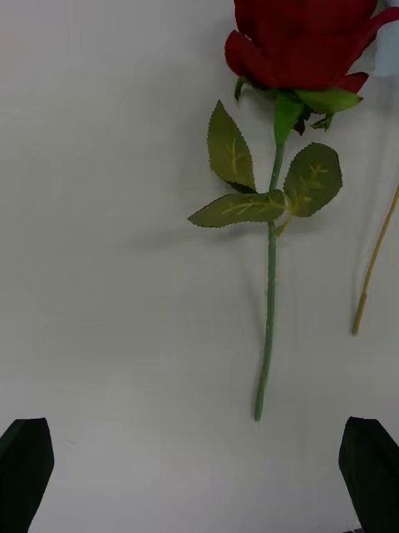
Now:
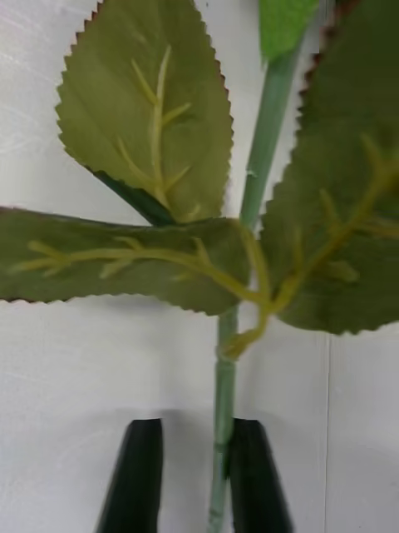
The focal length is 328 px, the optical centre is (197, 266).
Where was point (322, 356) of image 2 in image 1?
[288, 250]
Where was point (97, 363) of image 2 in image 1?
[194, 263]
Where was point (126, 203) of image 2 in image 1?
[208, 190]
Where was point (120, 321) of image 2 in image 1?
[205, 241]
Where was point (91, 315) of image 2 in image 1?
[192, 240]
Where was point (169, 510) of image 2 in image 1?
[227, 335]
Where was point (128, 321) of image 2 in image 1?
[208, 241]
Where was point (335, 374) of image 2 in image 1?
[294, 257]
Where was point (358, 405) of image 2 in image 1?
[305, 271]
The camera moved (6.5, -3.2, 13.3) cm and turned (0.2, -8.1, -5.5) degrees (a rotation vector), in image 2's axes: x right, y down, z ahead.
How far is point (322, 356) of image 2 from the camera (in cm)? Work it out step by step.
In image 1: (288, 250)
Lens distortion: small
Without the rotation = (288, 250) rotated by (-0.2, 8.1, 5.5) degrees = (341, 262)
Disparity in y = 262 - 356 = -94 px
Pixels from centre = 262 - 266 = -4 px
Depth = (focal length × move down - pixels from centre × move ahead) / disparity = (328 × (-3.2) - (-4) × 13.3) / (-94) = (-1049.6 - (-53.2)) / (-94) = -996.4 / (-94) = 10.6 cm
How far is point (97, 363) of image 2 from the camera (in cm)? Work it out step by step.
In image 1: (194, 263)
Lens distortion: small
Without the rotation = (194, 263) rotated by (-0.2, 8.1, 5.5) degrees = (241, 266)
Disparity in x = 241 - 97 = 144 px
Pixels from centre = 241 - 197 = 44 px
Depth = (focal length × move right - pixels from centre × move ahead) / disparity = (328 × 6.5 - 44 × 13.3) / 144 = (2132 - 585.2) / 144 = 1546.8 / 144 = 10.7 cm
